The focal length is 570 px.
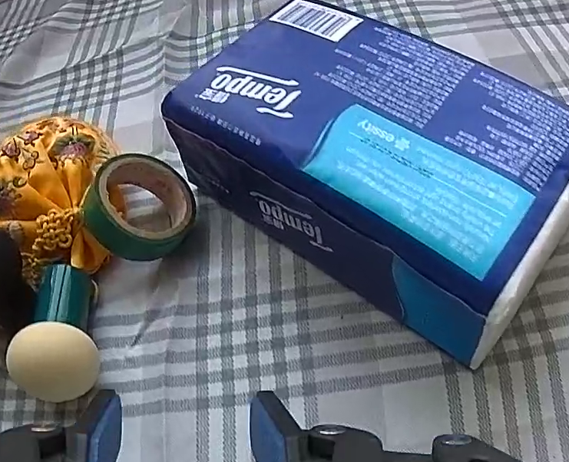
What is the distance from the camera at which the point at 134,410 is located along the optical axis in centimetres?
22.2

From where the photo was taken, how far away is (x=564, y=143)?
0.624 feet

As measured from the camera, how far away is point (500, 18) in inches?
12.68

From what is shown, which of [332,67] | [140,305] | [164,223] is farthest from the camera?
[164,223]

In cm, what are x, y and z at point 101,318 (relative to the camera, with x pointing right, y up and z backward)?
(-8.2, -4.0, -24.8)

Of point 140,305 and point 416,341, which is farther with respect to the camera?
point 140,305

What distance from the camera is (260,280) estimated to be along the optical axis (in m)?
0.248

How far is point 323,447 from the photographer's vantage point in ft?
0.318

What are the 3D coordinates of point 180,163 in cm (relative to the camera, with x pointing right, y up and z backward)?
(-5.3, 3.5, -29.2)

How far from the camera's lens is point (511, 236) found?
17.3 cm

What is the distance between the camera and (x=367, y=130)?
0.209 m

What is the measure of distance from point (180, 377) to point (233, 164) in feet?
0.293

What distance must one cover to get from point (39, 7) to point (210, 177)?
11.67 inches

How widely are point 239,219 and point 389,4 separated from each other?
181mm

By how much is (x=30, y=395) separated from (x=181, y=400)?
0.073 m

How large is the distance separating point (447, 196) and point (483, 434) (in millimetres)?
91

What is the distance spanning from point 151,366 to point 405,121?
14.2 cm

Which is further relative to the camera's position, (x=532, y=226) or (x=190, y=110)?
(x=190, y=110)

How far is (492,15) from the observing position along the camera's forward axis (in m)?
0.324

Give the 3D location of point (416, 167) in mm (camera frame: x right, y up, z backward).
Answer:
(46, 22, -196)

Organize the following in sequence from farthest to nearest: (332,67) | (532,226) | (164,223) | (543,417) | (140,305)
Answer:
(164,223) > (140,305) > (332,67) > (543,417) > (532,226)

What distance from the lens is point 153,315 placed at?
245 millimetres
